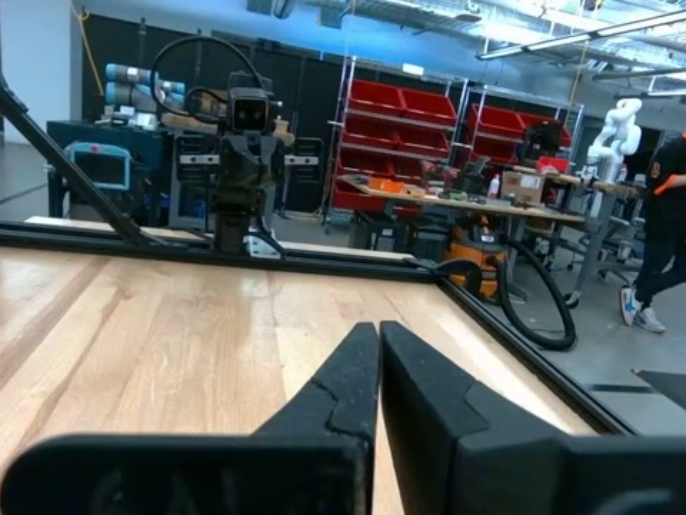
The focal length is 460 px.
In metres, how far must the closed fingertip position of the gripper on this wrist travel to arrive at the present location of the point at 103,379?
0.371

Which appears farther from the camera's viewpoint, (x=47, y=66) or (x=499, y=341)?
(x=47, y=66)

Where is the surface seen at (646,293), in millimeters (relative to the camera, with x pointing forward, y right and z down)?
(3349, 2163, 260)

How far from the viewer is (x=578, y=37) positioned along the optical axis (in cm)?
464.7

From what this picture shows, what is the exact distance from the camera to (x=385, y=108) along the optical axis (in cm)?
362.2

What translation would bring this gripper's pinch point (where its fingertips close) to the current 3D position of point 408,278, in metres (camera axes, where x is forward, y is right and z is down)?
(0.696, 0.104, 0.017)

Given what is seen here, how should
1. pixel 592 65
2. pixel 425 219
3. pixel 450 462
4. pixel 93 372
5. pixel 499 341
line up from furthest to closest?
pixel 592 65, pixel 425 219, pixel 499 341, pixel 93 372, pixel 450 462

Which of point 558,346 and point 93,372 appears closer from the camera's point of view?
point 93,372

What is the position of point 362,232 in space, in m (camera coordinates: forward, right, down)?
(3.147, 0.127, -0.168)

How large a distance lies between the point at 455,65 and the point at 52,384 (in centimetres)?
513.7

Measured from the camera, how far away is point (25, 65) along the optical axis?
3.981 metres

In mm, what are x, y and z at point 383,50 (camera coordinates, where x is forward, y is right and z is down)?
(4666, 404, -2070)

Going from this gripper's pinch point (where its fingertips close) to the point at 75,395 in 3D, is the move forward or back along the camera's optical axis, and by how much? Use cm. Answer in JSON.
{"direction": "forward", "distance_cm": 26.0}

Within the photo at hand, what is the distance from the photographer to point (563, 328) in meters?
3.024

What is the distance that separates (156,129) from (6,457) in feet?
8.106

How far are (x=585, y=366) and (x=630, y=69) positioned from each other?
387.7 centimetres

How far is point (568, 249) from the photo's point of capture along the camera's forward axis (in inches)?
147.37

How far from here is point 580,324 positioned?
3244mm

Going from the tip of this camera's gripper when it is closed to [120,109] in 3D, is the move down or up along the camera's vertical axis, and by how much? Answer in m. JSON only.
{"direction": "up", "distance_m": 0.853}

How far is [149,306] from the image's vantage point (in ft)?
1.797

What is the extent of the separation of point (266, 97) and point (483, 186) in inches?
124.24

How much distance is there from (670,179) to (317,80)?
2.653 meters

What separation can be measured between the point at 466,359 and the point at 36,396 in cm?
43.8

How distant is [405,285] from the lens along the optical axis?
2.569ft

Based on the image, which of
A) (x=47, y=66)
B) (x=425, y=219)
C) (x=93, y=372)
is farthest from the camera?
(x=47, y=66)

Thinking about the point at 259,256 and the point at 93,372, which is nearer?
the point at 93,372

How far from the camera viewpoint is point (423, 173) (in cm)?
363.6
